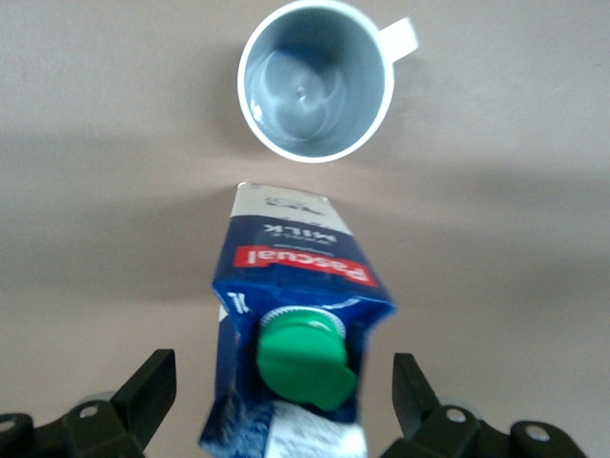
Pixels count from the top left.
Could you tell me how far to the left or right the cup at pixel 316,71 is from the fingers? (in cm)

right by 1.7 cm

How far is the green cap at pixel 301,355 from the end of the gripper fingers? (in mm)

approx. 38 mm

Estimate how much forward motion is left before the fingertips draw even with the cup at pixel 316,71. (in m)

approx. 0.131 m

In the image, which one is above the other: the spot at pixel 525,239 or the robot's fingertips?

the spot at pixel 525,239

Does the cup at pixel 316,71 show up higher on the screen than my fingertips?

yes

